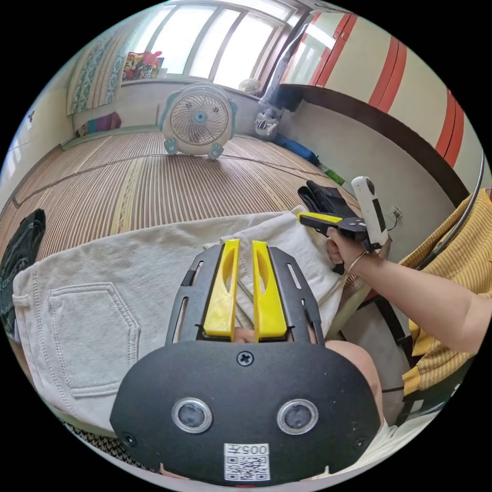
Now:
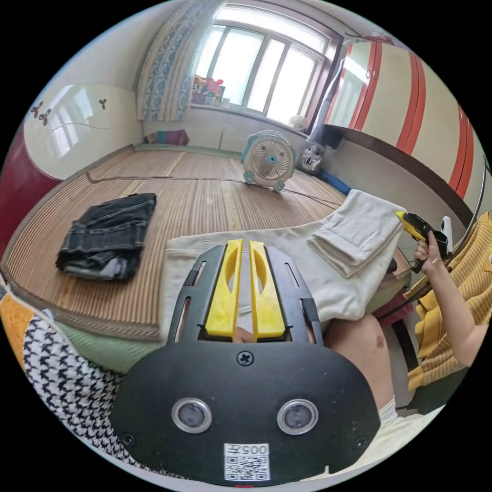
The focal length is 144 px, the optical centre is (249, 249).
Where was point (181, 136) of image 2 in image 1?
[113, 119]
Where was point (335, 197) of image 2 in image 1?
[295, 162]
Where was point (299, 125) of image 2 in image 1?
[251, 88]
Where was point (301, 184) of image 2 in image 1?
[251, 149]
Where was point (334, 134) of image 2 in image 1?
[292, 95]
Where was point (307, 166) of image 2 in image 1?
[261, 131]
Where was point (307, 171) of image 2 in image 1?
[262, 137]
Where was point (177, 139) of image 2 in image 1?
[109, 124]
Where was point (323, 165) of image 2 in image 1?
[281, 129]
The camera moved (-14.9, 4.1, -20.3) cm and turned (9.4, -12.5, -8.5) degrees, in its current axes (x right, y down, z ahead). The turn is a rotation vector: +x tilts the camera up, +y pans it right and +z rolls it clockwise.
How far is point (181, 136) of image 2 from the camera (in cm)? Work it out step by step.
Match in image 1: (113, 119)
Lens distortion: too large to triangulate
Depth ≈ 127.1 cm
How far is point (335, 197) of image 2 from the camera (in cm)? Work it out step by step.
Match in image 1: (295, 162)
Lens distortion: too large to triangulate
Depth ≈ 124.3 cm
